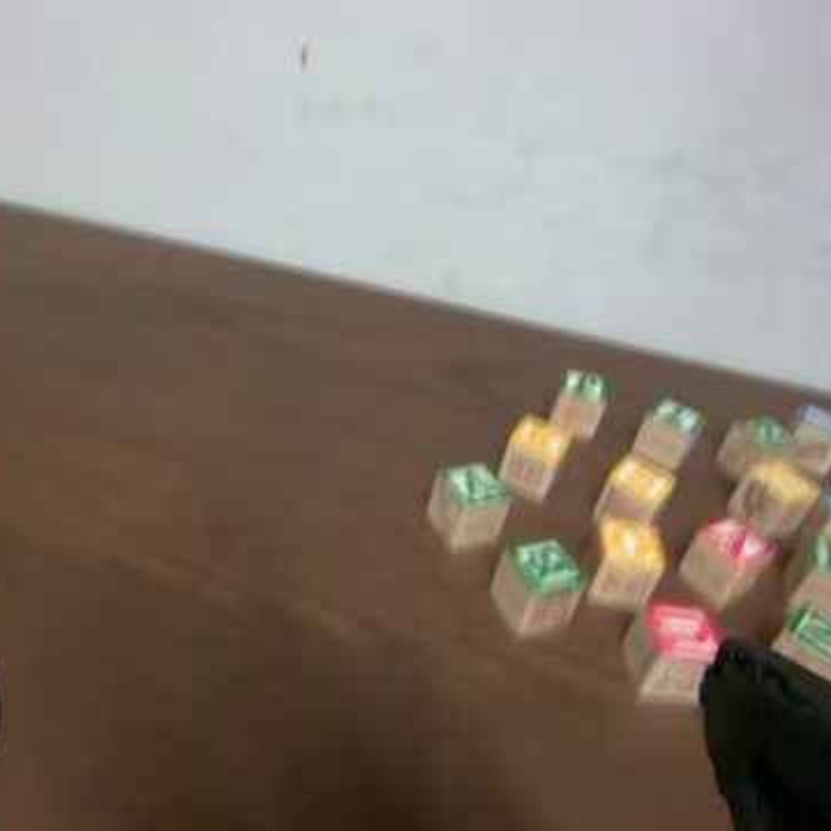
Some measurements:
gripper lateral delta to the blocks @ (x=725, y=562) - 19.3 cm to the right
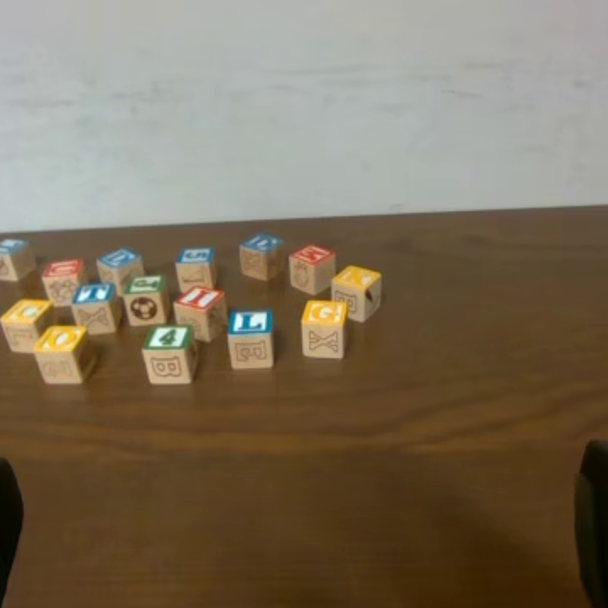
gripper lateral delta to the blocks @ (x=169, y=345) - 8.1 cm to the left
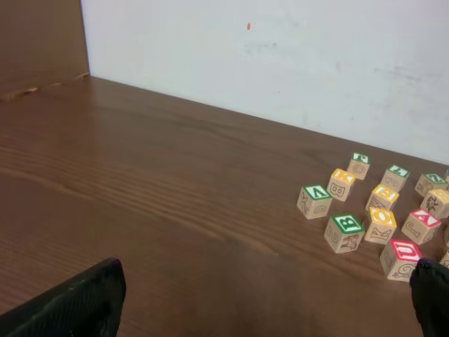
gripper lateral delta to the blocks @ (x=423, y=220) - 19.2 cm to the right
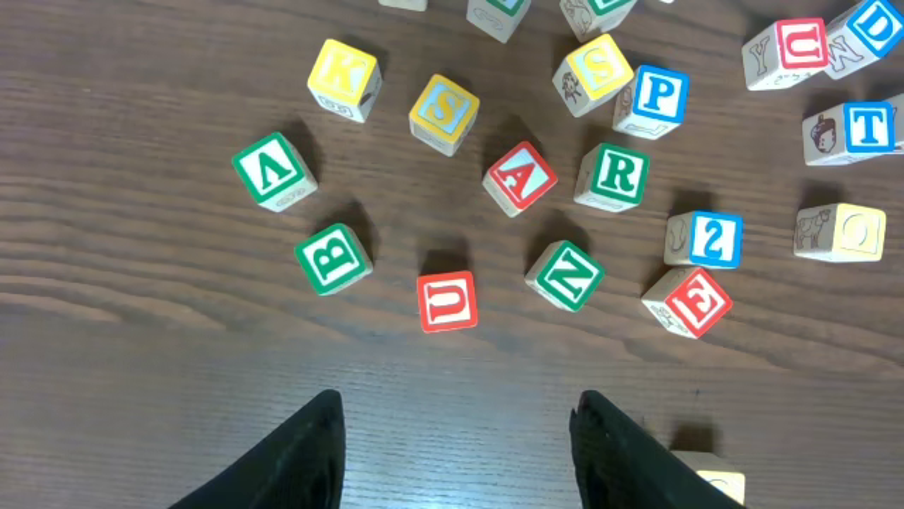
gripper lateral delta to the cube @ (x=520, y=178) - 3.6 cm to the right
